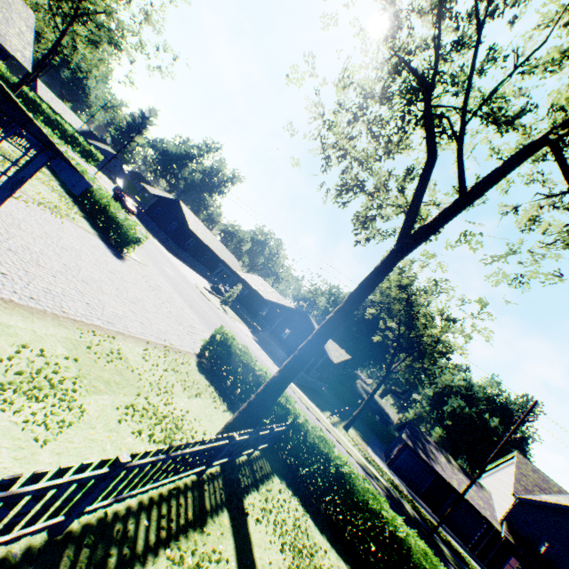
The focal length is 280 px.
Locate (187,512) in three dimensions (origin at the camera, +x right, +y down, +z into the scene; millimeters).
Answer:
(-1969, 4612, 5754)

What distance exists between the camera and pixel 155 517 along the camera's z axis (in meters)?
5.12

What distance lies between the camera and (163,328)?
13.3m

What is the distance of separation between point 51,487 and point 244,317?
4133 cm

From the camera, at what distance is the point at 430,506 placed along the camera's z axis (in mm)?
29625

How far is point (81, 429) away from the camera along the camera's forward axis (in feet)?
17.9

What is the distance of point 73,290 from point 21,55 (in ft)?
32.2

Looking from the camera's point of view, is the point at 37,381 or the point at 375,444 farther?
the point at 375,444

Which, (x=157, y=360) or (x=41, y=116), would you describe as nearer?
(x=157, y=360)

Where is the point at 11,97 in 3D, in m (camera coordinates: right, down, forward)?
(-4.42, -3.03, 4.60)

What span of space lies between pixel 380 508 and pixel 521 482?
3173 centimetres

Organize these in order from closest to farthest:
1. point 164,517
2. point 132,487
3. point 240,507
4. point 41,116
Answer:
point 132,487 → point 164,517 → point 240,507 → point 41,116

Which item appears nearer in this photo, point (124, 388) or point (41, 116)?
point (124, 388)

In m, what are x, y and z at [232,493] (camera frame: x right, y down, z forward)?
(-1.31, 5.29, 7.19)

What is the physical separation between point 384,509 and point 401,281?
24053 millimetres

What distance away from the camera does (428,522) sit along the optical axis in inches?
927

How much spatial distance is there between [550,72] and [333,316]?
31.3 feet

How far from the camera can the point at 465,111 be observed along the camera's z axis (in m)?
7.82

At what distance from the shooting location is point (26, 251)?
372 inches

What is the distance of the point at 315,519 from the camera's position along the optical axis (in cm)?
951

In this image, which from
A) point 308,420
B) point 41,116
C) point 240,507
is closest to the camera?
point 240,507

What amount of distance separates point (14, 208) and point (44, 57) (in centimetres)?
3588

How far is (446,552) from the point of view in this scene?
763 inches
